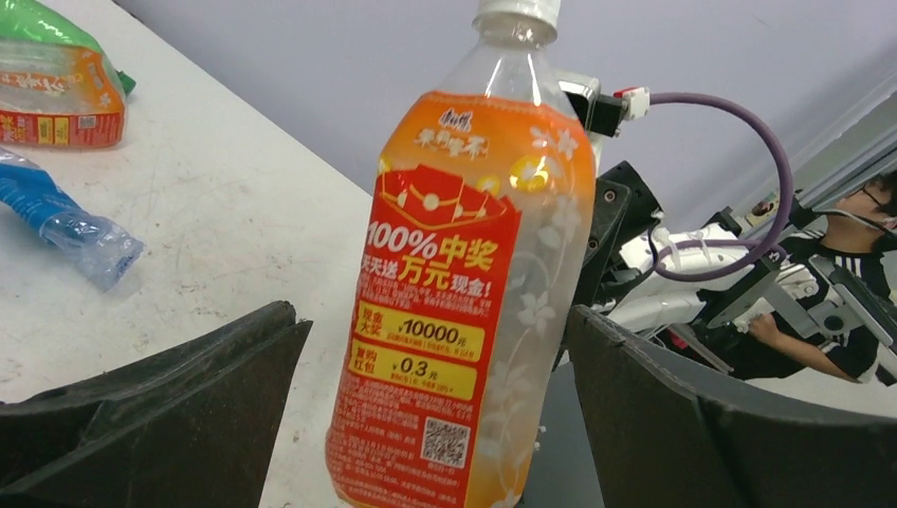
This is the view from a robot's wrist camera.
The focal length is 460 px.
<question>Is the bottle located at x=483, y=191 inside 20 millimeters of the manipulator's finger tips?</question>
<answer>No</answer>
